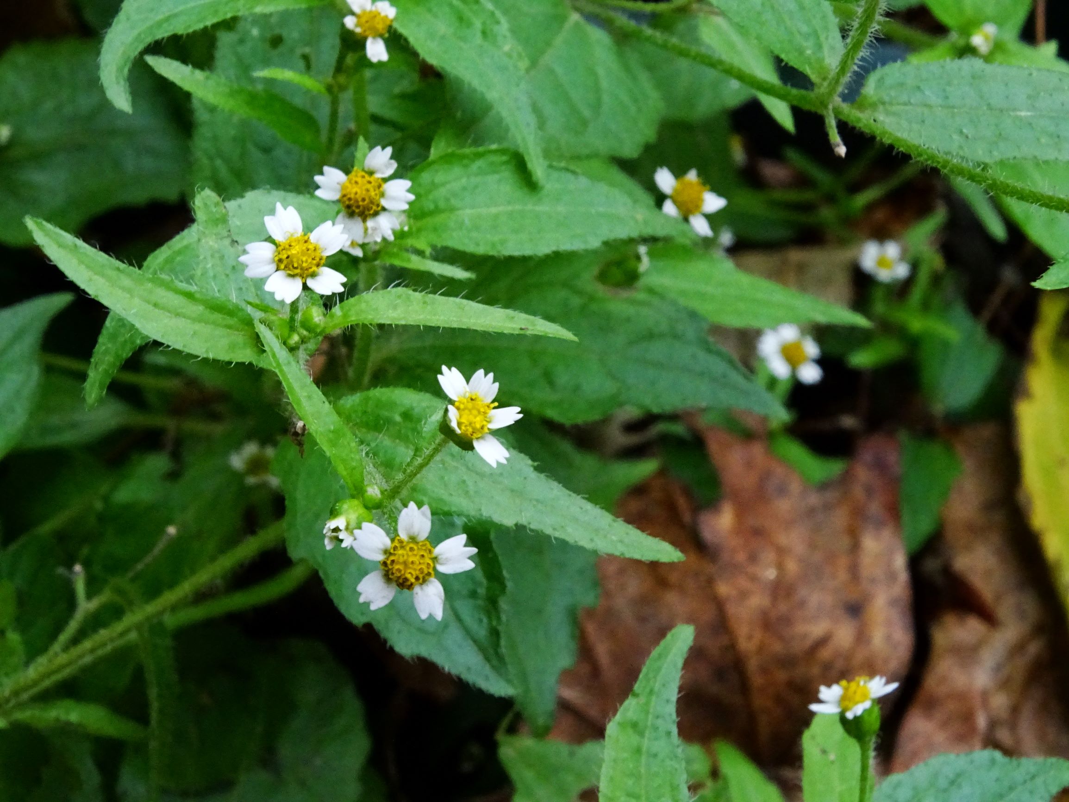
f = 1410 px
Of the white daisy flower at [410, 561] and the green leaf at [587, 367], the shallower in depth is the white daisy flower.
In camera coordinates, the serrated green leaf at [485, 482] has a depth of 5.2 inches.
The real-world distance between the surface at [321, 481] and the green stem at [414, 468] is approximately 0.6 inches.
